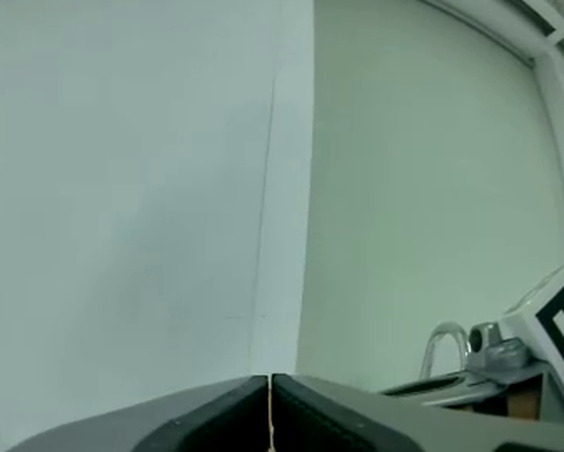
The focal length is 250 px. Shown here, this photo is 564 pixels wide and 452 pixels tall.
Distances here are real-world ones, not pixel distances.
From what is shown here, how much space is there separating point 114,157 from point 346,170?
0.588m

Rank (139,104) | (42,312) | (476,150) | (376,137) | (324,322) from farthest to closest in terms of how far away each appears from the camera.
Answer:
1. (476,150)
2. (376,137)
3. (324,322)
4. (139,104)
5. (42,312)

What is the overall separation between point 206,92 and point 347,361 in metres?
0.751

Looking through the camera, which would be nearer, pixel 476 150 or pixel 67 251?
pixel 67 251

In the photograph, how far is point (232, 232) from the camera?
0.476 m

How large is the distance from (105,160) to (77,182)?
0.079 meters

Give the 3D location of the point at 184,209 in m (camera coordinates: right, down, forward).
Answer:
(-0.189, -0.035, 0.471)

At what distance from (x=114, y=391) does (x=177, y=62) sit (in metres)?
0.747

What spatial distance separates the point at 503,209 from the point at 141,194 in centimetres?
119.7

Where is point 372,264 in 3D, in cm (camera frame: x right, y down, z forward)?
(25.3, 10.3, 67.2)

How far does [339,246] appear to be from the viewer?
666 millimetres

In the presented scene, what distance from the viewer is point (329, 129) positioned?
736 mm

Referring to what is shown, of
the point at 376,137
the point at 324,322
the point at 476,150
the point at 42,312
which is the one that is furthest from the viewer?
the point at 476,150

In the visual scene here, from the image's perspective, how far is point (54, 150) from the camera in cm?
45.5

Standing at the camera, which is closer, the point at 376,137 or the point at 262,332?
the point at 262,332

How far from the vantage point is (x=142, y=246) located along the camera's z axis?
446 millimetres

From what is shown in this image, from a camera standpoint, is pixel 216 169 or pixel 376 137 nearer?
pixel 216 169

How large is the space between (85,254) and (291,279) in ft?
1.371

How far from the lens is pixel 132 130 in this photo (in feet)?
1.605

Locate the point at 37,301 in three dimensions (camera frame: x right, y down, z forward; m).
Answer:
(-0.519, 0.143, 0.385)

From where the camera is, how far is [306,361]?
0.587m

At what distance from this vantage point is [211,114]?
519 millimetres

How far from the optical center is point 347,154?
0.728 meters
